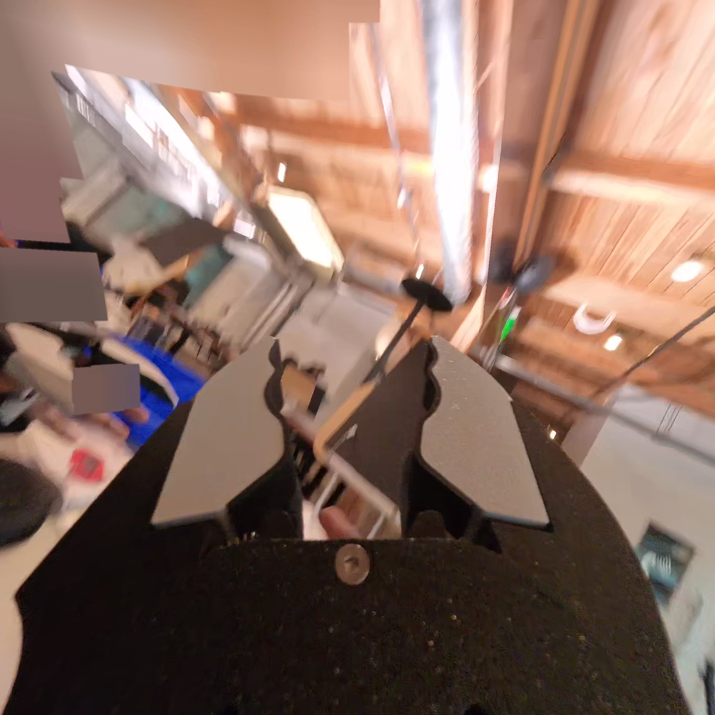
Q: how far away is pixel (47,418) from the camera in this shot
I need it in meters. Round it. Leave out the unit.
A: 0.42
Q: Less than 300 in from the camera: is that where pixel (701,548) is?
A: Yes
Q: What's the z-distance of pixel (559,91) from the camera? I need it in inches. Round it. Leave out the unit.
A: 65
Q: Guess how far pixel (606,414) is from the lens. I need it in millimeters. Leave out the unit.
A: 3974
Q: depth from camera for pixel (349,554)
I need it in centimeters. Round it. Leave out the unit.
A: 5
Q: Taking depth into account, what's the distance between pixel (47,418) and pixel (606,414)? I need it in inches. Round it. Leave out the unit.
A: 204
